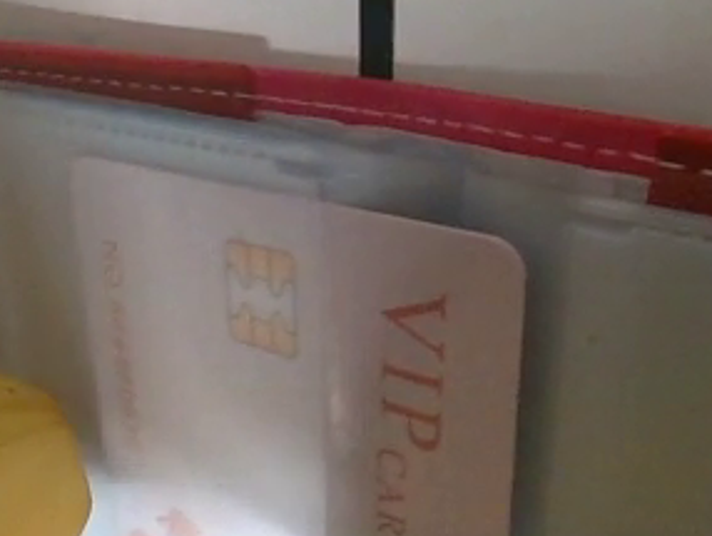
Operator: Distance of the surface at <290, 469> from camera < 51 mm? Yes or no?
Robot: no
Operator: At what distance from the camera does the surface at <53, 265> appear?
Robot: Roughly 119 mm from the viewpoint.
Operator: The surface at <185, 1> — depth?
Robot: 105 mm.
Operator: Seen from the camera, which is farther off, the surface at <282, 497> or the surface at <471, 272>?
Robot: The surface at <282, 497>.
